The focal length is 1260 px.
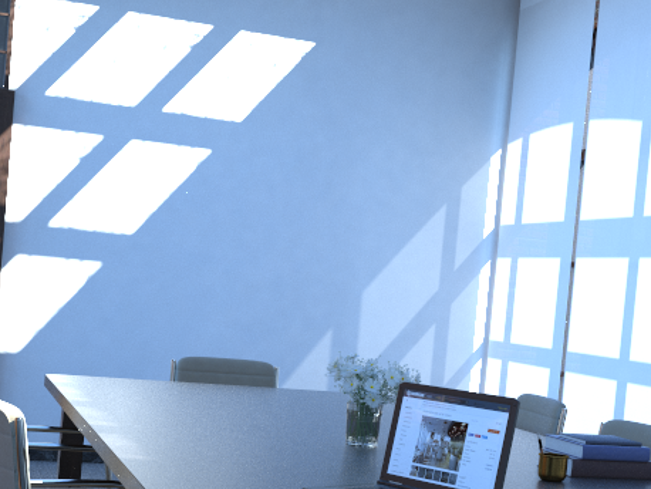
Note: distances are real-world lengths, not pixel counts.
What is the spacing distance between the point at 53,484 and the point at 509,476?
1.43m

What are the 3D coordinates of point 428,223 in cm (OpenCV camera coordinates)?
(77, -15, 944)

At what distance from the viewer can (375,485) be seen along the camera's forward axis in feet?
10.2

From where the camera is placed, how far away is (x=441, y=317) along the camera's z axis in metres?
9.45

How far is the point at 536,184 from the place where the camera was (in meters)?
8.95

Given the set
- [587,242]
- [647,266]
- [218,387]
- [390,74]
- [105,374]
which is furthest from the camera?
[390,74]

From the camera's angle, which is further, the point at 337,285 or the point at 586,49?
the point at 337,285

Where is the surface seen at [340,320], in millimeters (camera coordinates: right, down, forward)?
(110, 557, 9233)

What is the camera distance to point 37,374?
28.3ft

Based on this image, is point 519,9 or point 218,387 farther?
point 519,9

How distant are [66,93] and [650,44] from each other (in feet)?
12.6

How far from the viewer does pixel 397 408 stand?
3193mm

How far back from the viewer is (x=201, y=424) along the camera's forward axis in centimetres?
437

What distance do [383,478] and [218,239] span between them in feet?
19.5

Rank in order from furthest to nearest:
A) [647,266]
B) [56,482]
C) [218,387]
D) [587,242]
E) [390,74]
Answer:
[390,74] → [587,242] → [647,266] → [218,387] → [56,482]

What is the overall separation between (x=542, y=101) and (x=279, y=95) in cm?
187

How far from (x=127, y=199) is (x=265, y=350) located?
1420 mm

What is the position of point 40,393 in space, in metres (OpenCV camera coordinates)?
(-1.91, 1.01, 8.64)

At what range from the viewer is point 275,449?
3.83m

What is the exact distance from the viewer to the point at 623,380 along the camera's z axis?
7.47m

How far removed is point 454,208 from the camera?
9.49 metres

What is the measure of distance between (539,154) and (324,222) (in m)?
1.62
